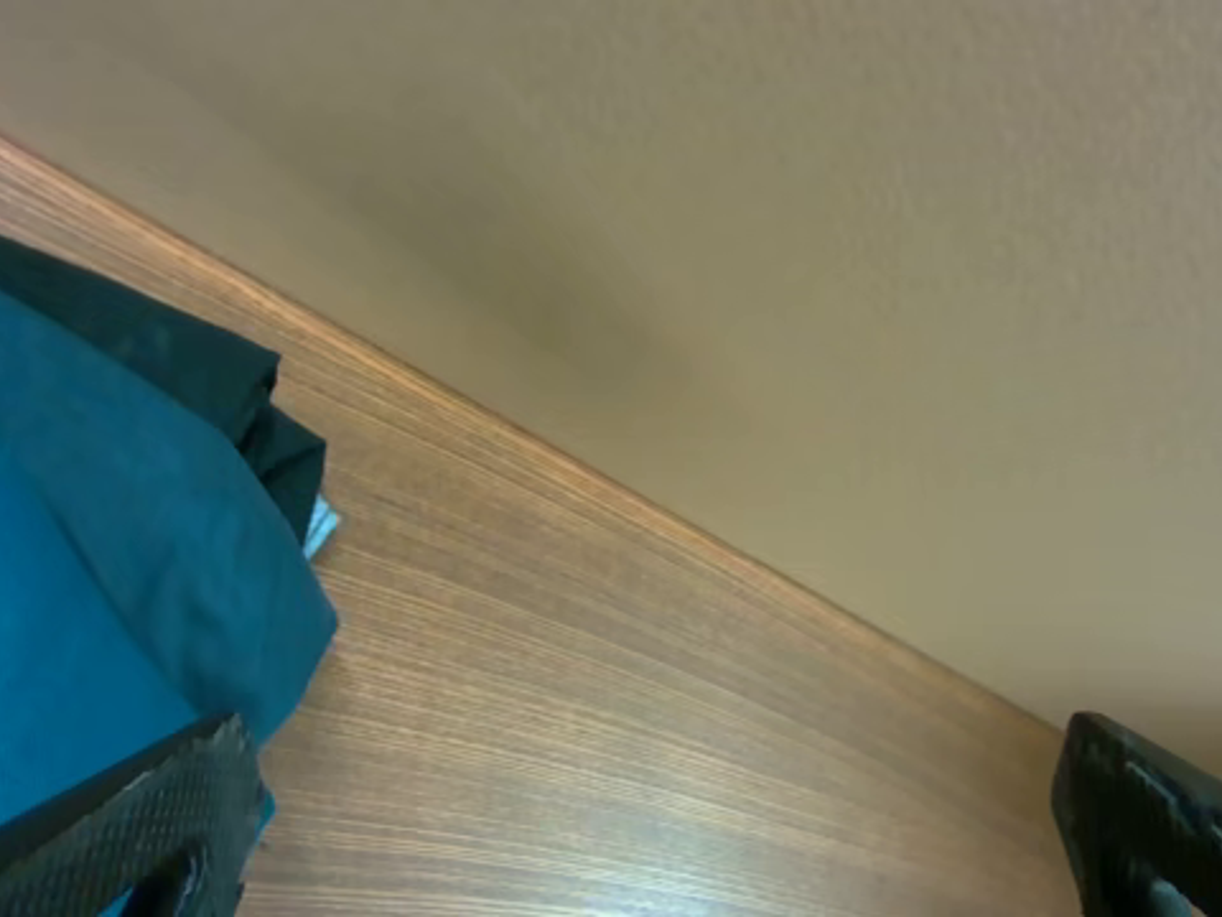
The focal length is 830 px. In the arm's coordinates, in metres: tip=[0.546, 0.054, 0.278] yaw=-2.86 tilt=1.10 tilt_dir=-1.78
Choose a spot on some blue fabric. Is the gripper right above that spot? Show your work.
Blue fabric: pixel (26, 561)
Spot straight below the gripper: (92, 812)
Gap right in the image ~ -0.053 m
Gap up in the image ~ 0.049 m
Image right, in the arm's axes = (cos(yaw), sin(yaw)) = (cos(-2.86), sin(-2.86)) = (-0.961, -0.278)
Image up, in the arm's axes = (-sin(yaw), cos(yaw)) = (0.278, -0.961)
Move = gap right * image right + gap up * image up = -0.053 * (-0.961, -0.278) + 0.049 * (0.278, -0.961) = (0.065, -0.032) m
Target = tip + move = (0.546, 0.054) + (0.065, -0.032) = (0.611, 0.022) m
Distance to move = sqrt(0.065**2 + (-0.032)**2) = 0.072 m
Lined up (within 0.02 m)? 0.072 >= 0.02, so no
